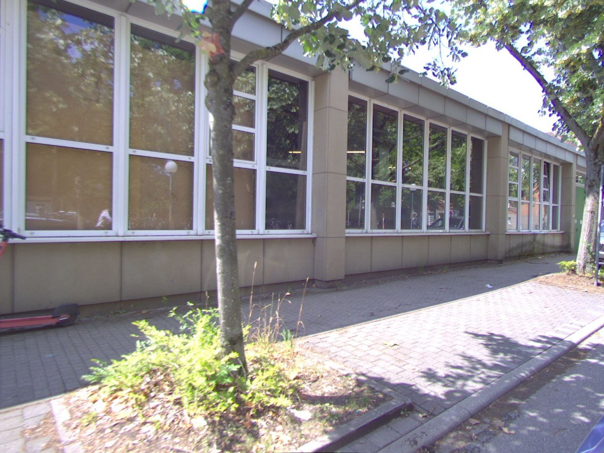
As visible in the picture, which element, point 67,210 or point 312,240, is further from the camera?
point 312,240

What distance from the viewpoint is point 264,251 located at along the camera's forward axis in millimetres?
6873

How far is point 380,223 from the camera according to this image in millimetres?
10973

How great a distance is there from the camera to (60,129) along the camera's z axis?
516cm

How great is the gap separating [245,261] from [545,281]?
6.90 m

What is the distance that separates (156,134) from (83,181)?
122 centimetres

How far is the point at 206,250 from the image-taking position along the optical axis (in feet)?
20.4

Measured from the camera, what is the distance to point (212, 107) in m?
2.77

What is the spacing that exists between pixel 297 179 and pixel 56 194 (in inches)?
154

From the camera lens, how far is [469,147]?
38.1 ft

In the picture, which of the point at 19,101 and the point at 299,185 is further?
the point at 299,185

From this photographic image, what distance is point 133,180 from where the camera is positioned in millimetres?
5600

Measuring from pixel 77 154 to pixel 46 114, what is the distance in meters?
0.58

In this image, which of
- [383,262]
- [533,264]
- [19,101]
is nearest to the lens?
[19,101]

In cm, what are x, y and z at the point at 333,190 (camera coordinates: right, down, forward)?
(64, -70, 739)

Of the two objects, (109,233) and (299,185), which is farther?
(299,185)

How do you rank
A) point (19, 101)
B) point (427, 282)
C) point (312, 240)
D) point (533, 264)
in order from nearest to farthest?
point (19, 101)
point (312, 240)
point (427, 282)
point (533, 264)

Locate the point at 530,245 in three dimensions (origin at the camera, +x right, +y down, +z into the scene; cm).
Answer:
(907, 71, 1443)

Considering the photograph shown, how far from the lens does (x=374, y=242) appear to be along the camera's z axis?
28.6 ft

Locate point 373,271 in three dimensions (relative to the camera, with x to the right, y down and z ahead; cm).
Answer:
(169, 102, 880)

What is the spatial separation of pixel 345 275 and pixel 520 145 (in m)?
10.2

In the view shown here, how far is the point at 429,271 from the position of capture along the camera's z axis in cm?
1003

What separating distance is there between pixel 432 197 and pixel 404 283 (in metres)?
4.81
